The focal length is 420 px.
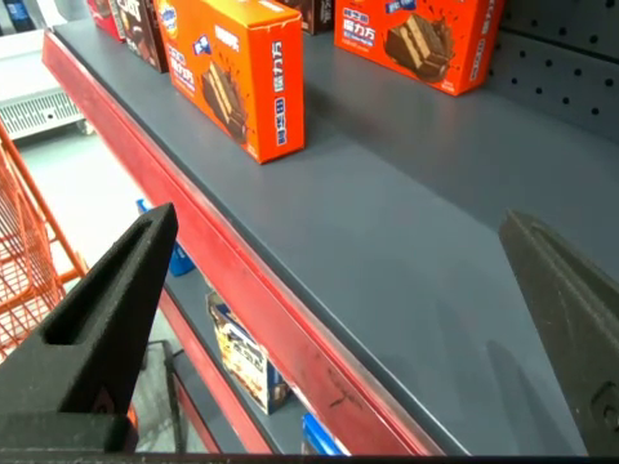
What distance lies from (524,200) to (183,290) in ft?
1.978

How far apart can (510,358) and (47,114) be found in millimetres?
1988

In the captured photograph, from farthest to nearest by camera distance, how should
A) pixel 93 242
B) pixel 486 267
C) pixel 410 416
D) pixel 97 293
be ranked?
pixel 93 242 → pixel 486 267 → pixel 410 416 → pixel 97 293

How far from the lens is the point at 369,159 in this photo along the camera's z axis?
34.3 centimetres

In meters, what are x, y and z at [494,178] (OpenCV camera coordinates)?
(0.143, -0.041, 0.323)

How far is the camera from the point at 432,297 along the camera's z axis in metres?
0.246

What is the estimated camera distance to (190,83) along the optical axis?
394 millimetres

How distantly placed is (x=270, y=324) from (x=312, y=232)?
66 mm

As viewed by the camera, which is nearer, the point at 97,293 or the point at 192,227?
the point at 97,293

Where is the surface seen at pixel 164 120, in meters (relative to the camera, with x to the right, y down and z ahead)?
(-0.133, -0.102, 0.388)

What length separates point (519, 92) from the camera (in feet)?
1.372

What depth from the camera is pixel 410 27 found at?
0.430 metres

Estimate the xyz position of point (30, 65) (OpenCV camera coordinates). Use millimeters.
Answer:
(-1069, -641, 1613)

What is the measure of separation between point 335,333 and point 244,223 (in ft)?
0.336

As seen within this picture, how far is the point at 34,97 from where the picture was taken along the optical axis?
5.470 ft

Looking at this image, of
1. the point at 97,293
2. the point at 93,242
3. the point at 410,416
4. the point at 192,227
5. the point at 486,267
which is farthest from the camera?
the point at 93,242

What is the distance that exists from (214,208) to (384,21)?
11.54 inches

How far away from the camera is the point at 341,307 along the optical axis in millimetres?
242

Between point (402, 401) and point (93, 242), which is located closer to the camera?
point (402, 401)

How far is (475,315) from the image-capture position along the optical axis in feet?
0.778

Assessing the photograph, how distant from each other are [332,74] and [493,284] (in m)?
0.297

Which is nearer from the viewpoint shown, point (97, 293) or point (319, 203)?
point (97, 293)

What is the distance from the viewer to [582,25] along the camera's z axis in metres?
0.354
